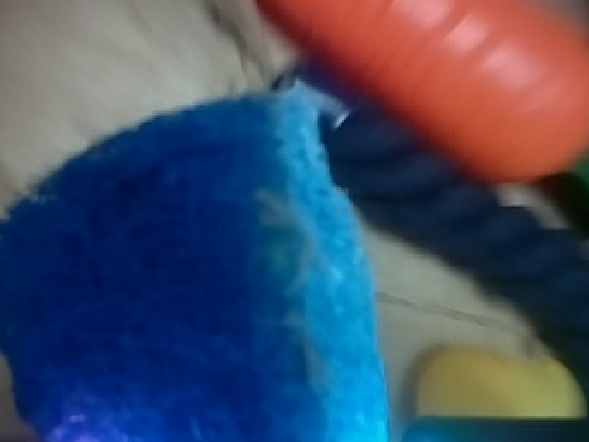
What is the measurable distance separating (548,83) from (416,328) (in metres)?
0.05

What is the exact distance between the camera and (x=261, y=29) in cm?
11.0

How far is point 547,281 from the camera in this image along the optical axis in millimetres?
119

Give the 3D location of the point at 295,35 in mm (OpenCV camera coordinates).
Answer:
(0, -34, 108)

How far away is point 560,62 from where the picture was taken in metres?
0.11

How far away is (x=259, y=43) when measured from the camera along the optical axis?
0.364 ft

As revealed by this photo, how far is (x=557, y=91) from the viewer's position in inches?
4.20

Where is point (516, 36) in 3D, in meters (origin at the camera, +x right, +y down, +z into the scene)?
(0.039, -0.033, 0.107)

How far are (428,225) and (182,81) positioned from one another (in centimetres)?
5.6

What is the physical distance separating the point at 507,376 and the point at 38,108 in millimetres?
108

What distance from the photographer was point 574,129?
108mm

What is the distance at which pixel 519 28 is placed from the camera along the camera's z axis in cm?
10.7

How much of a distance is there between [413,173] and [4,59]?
0.266 feet

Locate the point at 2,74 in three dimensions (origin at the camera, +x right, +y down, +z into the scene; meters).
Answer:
(-0.055, -0.028, 0.102)

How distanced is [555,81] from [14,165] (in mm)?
101

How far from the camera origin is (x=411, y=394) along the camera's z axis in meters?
0.12

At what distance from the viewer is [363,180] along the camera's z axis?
11.3cm

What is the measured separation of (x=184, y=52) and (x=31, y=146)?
0.113 ft
